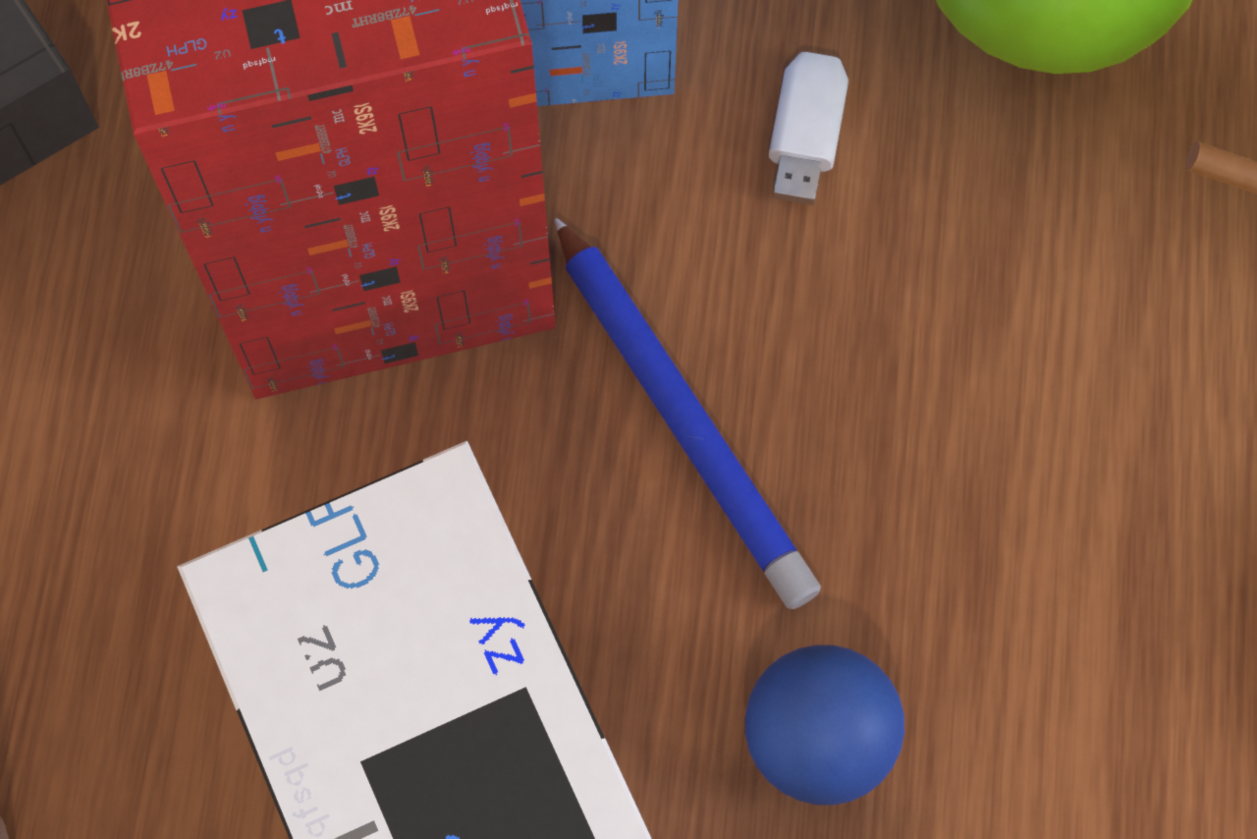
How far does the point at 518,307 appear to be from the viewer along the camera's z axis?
24.39 inches

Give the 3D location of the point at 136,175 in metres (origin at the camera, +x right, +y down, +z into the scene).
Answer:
(-0.142, -0.070, 0.657)

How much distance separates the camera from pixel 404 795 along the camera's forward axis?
1.464 ft

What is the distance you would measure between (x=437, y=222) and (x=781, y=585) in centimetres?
13.7

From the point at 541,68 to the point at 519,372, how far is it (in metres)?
0.086

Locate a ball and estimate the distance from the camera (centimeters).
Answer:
[824, 724], 56.3 centimeters

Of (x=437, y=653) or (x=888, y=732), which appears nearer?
(x=437, y=653)

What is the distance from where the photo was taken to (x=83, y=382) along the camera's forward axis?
636 mm

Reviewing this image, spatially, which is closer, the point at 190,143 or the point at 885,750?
the point at 190,143

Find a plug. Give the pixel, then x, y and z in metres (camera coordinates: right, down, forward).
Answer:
[807,125], at (0.051, -0.084, 0.651)

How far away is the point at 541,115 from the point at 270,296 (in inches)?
4.97

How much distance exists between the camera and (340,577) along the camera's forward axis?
0.461 meters

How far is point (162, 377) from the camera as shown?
636 mm

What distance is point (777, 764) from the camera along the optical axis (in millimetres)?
570

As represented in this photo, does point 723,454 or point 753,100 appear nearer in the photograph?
point 723,454

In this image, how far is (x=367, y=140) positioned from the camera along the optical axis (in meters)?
0.507

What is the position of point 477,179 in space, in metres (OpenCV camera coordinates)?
(-0.036, -0.057, 0.539)

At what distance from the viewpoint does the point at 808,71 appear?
65.7cm

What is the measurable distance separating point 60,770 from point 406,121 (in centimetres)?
21.1
